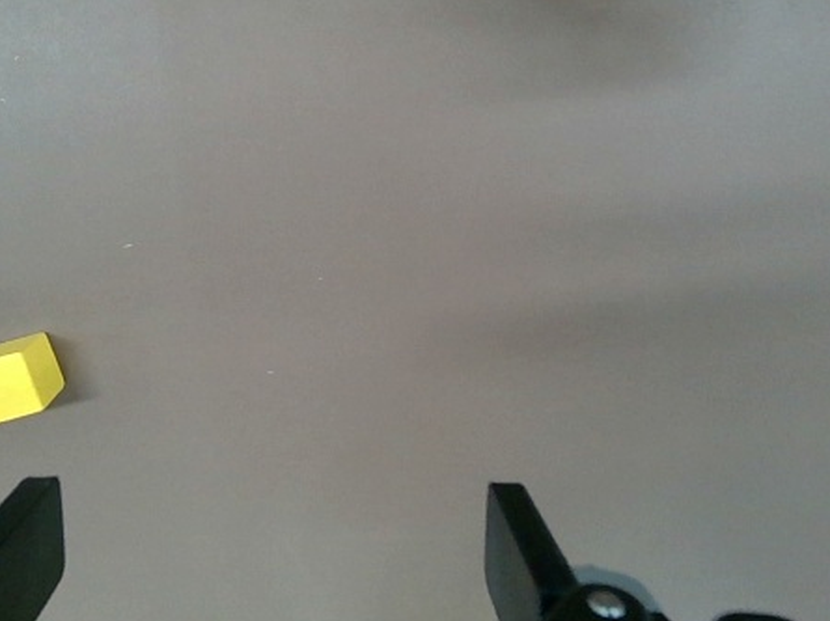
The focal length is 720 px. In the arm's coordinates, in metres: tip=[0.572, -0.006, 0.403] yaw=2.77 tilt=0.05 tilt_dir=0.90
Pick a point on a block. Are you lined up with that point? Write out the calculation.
Block: pixel (12, 379)
Going straight down, the gripper lands at: (318, 228)
Gap right in the picture ≈ -0.225 m
Gap up in the picture ≈ -0.103 m
Picture right, in the arm's axes = (cos(yaw), sin(yaw)) = (cos(2.77), sin(2.77)) = (-0.932, 0.363)
Picture up, in the arm's axes = (-sin(yaw), cos(yaw)) = (-0.363, -0.932)
Move = gap right · picture right + gap up · picture up = -0.225 · (-0.932, 0.363) + (-0.103) · (-0.363, -0.932) = (0.247, 0.014) m
New position = tip + move = (0.572, -0.006) + (0.247, 0.014) = (0.819, 0.008) m
Distance to move = √(0.247² + 0.014²) = 0.247 m
Lined up (within 0.02 m)? 0.247 ≥ 0.02, so no
